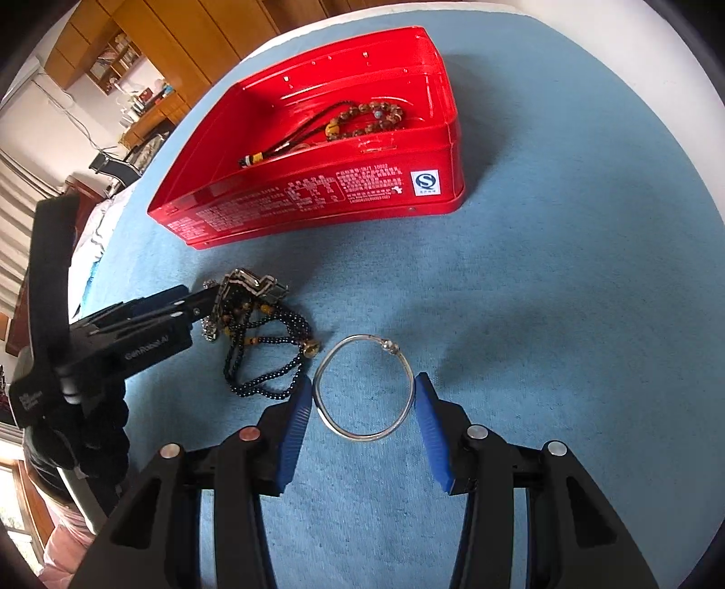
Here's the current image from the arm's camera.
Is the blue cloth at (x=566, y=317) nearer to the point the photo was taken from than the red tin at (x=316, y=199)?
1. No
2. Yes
2
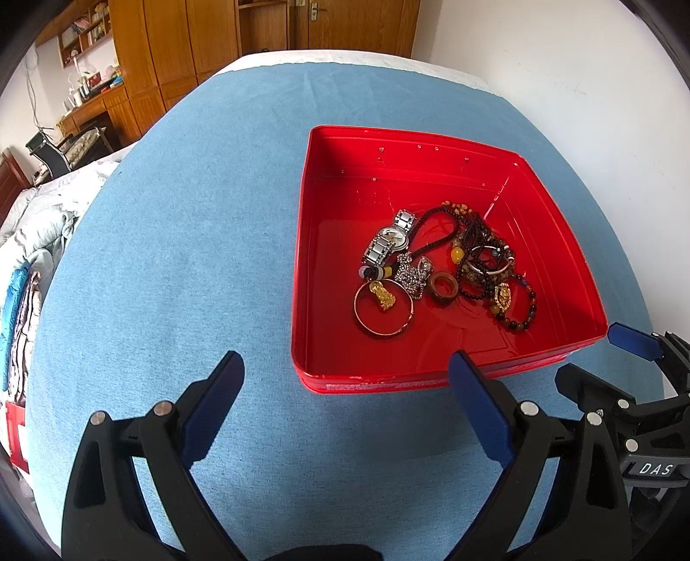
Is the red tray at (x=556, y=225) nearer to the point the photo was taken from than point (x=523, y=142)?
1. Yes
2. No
1
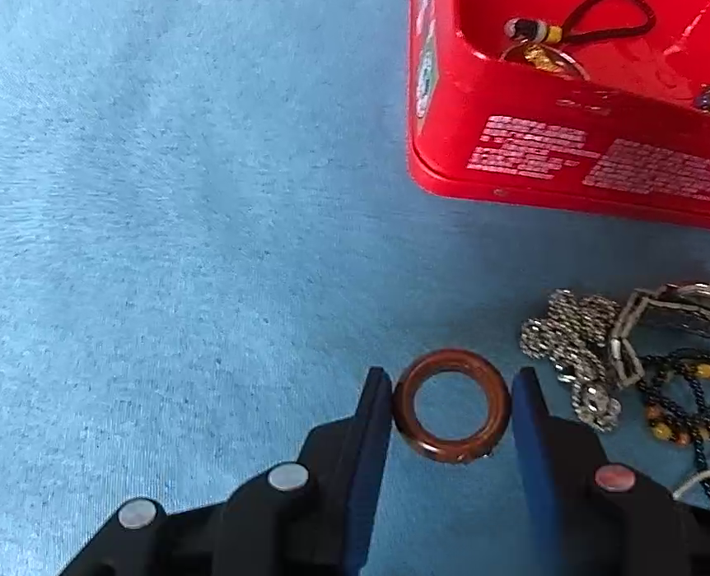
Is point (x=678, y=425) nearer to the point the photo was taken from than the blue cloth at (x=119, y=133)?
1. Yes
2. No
1
